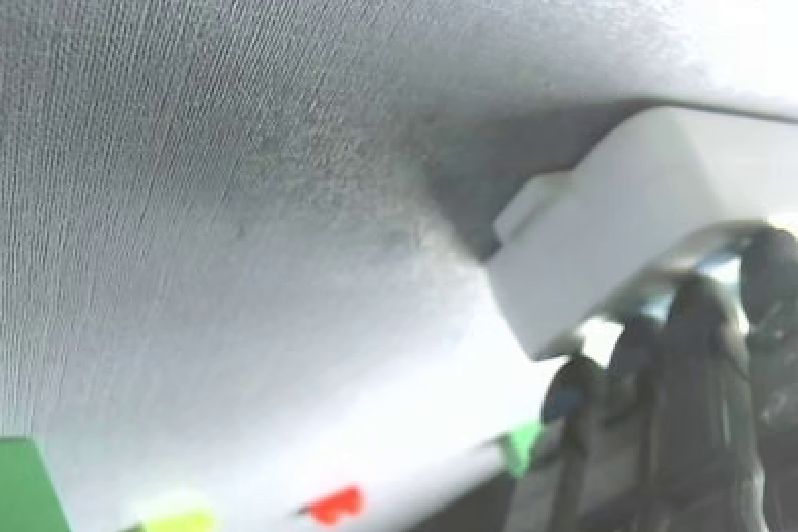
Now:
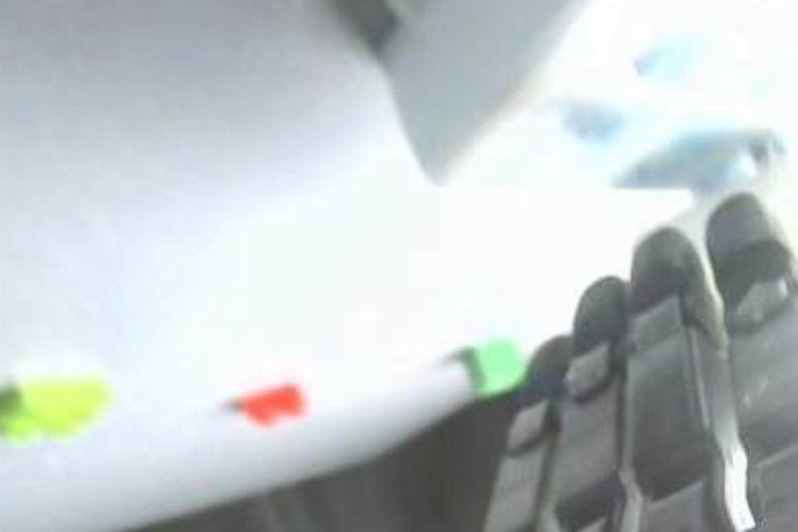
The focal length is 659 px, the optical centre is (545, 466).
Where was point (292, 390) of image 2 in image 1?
[354, 491]
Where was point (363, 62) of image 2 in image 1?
[468, 268]
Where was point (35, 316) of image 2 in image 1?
[173, 473]
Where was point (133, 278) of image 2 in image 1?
[255, 433]
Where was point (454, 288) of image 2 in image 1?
[501, 391]
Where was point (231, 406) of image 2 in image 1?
[299, 511]
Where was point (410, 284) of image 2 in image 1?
[466, 396]
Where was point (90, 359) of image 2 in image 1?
[202, 495]
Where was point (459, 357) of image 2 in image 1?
[495, 442]
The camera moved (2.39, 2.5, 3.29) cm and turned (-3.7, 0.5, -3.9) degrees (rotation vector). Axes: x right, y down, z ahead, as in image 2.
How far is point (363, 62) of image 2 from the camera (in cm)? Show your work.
Same point in image 1: (468, 268)
Lens distortion: small
Without the rotation = (468, 268) rotated by (3.7, -0.5, 3.9) degrees = (476, 215)
Disparity in y = 215 - 62 = 153 px
Pixels from centre = 215 - 466 = -251 px
Depth = (focal length * move down - pixels from centre * move ahead) / disparity = (659 * 2.5 - (-251) * 3.29) / 153 = (1647.5 - (-825.79)) / 153 = 2473.29 / 153 = 16.2 cm
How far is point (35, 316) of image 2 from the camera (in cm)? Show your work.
Same point in image 1: (173, 473)
Lens distortion: small
Without the rotation = (173, 473) rotated by (3.7, -0.5, 3.9) degrees = (166, 405)
Disparity in x = 166 - 35 = 131 px
Pixels from centre = 166 - 545 = -379 px
Depth = (focal length * move right - pixels from centre * move ahead) / disparity = (659 * 2.39 - (-379) * 3.29) / 131 = (1575.01 - (-1246.91)) / 131 = 2821.92 / 131 = 21.5 cm
